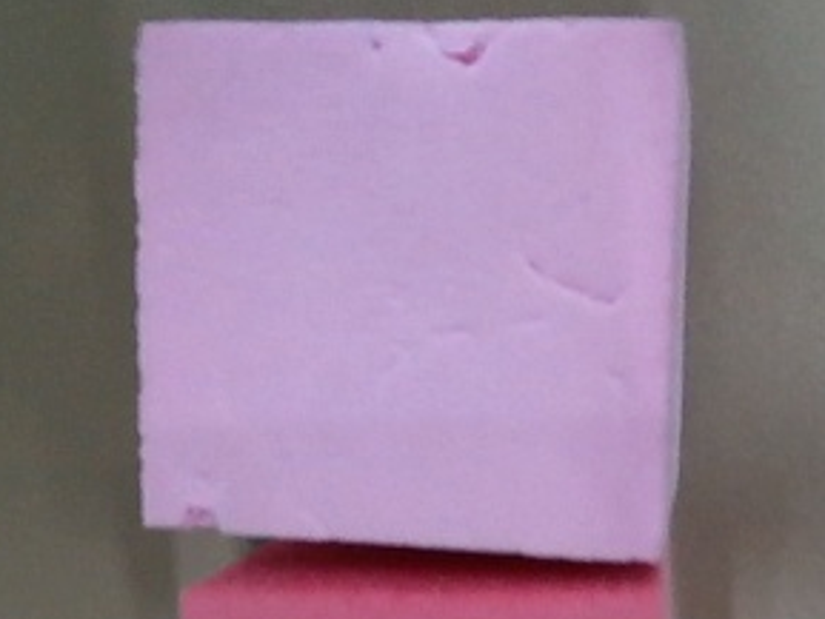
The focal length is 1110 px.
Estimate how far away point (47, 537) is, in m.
0.21
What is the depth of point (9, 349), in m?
0.20
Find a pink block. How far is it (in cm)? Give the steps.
Pixel: (412, 232)
Endpoints: (141, 290), (680, 290)
Size in the image = 680 − 141 = 539 px
Physical size ≈ 6.3 cm
Distance from the camera = focal length × physical size ÷ size in the image = 1110 × 6.3 ÷ 539 = 13.0 cm
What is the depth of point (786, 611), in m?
0.18
